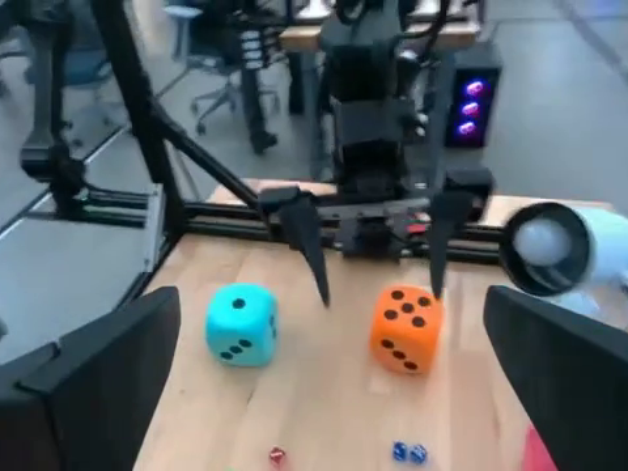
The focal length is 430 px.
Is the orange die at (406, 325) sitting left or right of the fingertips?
right
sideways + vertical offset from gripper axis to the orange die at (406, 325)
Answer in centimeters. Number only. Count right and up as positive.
(11, -22)
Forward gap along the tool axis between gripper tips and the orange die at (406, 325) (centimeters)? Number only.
33
